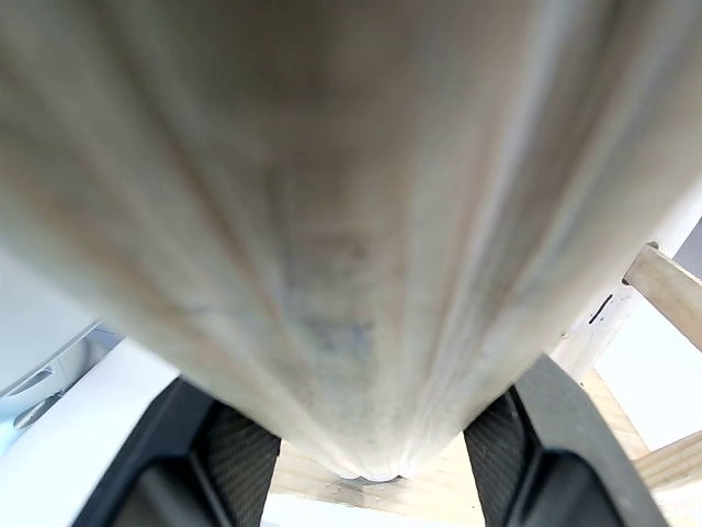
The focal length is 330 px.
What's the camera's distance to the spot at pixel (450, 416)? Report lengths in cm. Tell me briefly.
Estimated at 6.8 centimetres.
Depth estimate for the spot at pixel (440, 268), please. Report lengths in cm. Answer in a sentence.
The spot at pixel (440, 268) sits about 5.5 centimetres away.
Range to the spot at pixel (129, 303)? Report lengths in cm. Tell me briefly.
Somewhere near 6.6 centimetres.
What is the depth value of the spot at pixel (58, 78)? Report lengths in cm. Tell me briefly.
Close to 5.4 centimetres.
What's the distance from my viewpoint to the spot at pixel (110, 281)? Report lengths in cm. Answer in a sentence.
That's 6.6 centimetres.
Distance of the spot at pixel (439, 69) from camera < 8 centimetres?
yes
